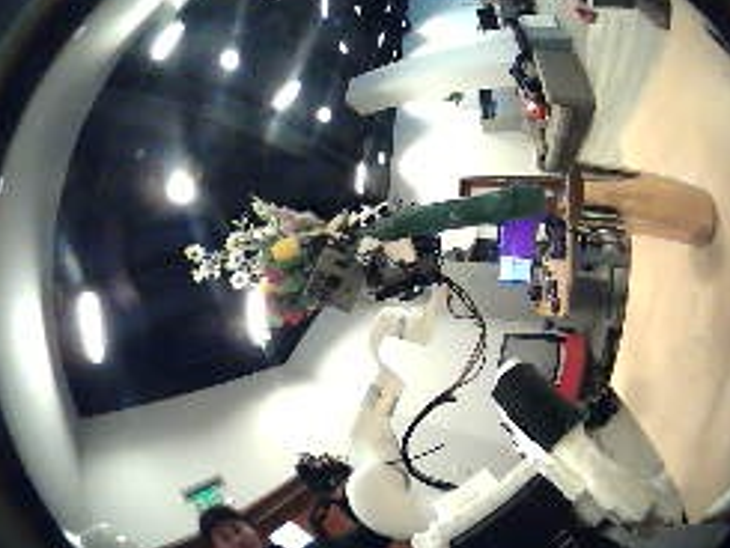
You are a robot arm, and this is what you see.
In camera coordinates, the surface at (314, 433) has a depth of 180cm.
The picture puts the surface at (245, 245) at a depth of 40cm.
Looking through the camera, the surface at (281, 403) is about 214cm away.
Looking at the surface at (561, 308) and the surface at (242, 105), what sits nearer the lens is the surface at (561, 308).
